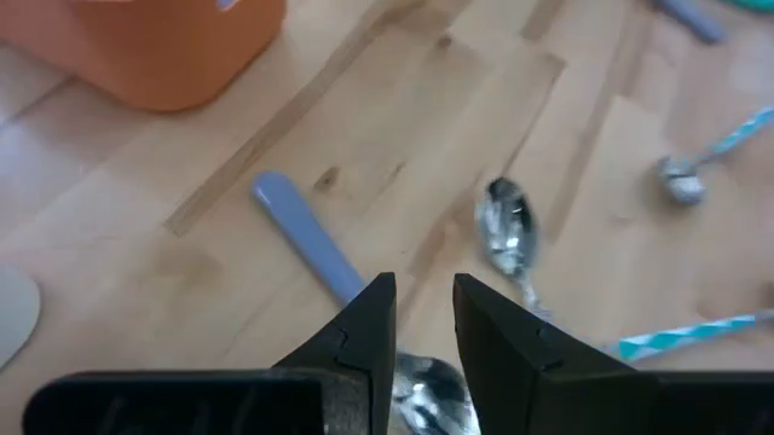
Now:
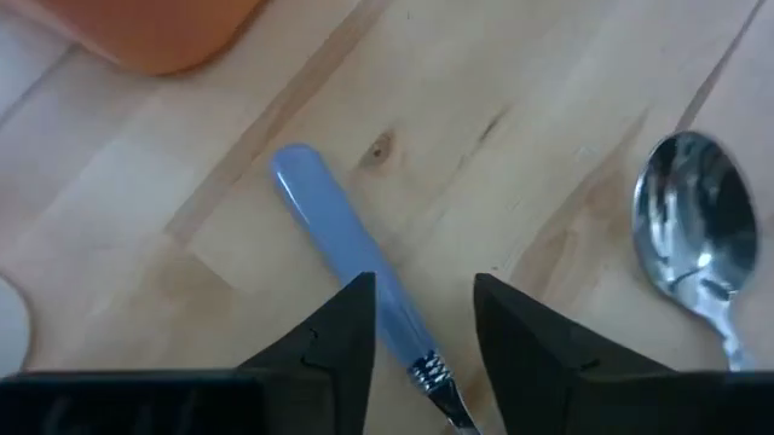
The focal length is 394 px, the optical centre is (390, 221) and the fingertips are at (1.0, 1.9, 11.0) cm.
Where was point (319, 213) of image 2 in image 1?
[291, 218]
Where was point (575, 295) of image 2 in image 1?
[449, 268]
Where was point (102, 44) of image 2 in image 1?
[117, 77]
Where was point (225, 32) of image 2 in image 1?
[216, 86]
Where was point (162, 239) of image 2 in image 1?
[162, 231]
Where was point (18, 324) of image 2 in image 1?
[32, 303]
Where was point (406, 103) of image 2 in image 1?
[345, 151]
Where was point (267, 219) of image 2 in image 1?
[249, 221]
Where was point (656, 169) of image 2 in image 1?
[488, 196]
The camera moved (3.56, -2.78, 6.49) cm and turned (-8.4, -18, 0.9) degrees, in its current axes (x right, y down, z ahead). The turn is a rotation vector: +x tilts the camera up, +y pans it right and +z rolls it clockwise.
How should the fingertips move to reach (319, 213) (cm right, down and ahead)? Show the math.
Same point in image 1: (291, 218)
Lens distortion: small
Corrected for the turn = (291, 218) rotated by (8.4, 18, -0.9) degrees = (416, 161)
Shift in x = 416 - 319 = 97 px
Pixels from centre = 416 - 390 = 26 px
Depth = (focal length * move right - pixels from centre * move ahead) / shift = (394 * 3.56 - 26 * 6.49) / 97 = (1402.64 - 168.74) / 97 = 1233.9 / 97 = 12.7 cm
Right of the camera = (x - centre x) * depth / focal length = (319 - 390) * 12.7 / 394 = -2.3 cm
Down from the camera = (y - centre y) * depth / focal length = (213 - 221) * 12.7 / 394 = -0.3 cm
Offset = (right, down, depth) - fingertips = (-2.3, -0.3, 12.7) - (1.0, 1.9, 11.0) = (-3.3, -2.2, 1.7) cm
Between the fingers? no
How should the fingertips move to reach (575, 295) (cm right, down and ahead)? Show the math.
Same point in image 1: (449, 268)
Lens distortion: small
Corrected for the turn = (449, 268) rotated by (8.4, 18, -0.9) degrees = (586, 209)
Shift in y = 209 - 295 = -86 px
Pixels from centre = 209 - 221 = -12 px
Depth = (focal length * move down - pixels from centre * move ahead) / shift = (394 * (-2.78) - (-12) * 6.49) / (-86) = (-1095.32 - (-77.88)) / (-86) = -1017.44 / (-86) = 11.8 cm
Right of the camera = (x - centre x) * depth / focal length = (575 - 390) * 11.8 / 394 = 5.5 cm
Down from the camera = (y - centre y) * depth / focal length = (295 - 221) * 11.8 / 394 = 2.2 cm
Offset = (right, down, depth) - fingertips = (5.5, 2.2, 11.8) - (1.0, 1.9, 11.0) = (4.5, 0.3, 0.8) cm
Between the fingers? maybe
